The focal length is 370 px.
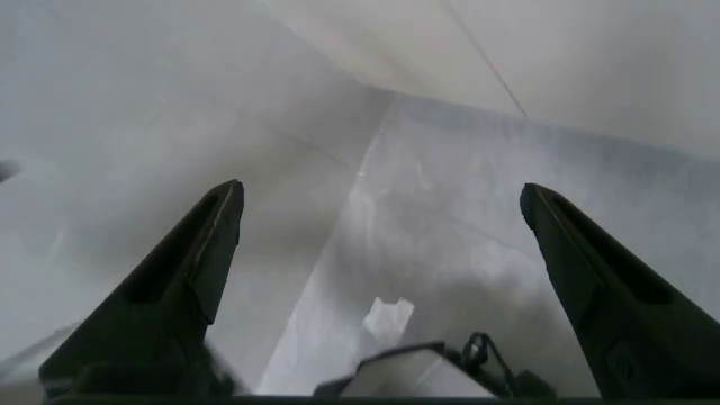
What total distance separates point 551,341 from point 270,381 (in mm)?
823

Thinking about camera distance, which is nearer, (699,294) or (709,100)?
(709,100)

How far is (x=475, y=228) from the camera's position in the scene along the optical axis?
80.4 centimetres

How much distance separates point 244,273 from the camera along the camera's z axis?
3.147ft

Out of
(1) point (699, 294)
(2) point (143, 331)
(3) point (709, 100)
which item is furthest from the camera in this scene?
(1) point (699, 294)

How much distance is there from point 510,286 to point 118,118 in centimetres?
79.9

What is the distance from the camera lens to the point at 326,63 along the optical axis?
86.9 centimetres

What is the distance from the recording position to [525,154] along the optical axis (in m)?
0.772

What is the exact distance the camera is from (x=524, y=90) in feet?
1.896

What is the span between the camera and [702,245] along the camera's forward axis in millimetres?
563

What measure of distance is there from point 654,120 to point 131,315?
0.619 metres

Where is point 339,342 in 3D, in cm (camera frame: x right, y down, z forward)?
(-5.0, 37.3, 97.1)

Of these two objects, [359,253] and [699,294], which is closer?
[699,294]

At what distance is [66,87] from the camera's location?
0.596m

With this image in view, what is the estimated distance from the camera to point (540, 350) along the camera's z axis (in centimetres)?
66.4

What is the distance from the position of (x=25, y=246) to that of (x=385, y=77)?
2.499 ft

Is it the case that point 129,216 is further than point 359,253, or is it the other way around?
point 359,253

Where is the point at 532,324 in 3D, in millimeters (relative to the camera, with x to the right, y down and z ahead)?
(325, 229, 682)

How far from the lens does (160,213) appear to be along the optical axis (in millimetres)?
765

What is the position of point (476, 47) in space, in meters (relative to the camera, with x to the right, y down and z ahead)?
(0.166, -0.216, 0.515)

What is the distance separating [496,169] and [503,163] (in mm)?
18

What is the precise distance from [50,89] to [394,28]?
1.823 ft

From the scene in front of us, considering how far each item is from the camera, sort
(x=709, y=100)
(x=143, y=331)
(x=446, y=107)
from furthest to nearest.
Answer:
(x=446, y=107), (x=709, y=100), (x=143, y=331)
